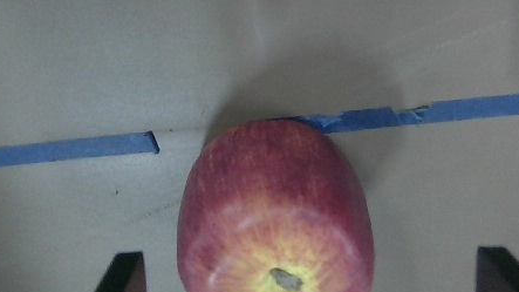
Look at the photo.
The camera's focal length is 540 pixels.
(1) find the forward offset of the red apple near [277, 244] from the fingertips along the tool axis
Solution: I'd say 14 mm.
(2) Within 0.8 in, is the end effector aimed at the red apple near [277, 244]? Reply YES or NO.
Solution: YES.
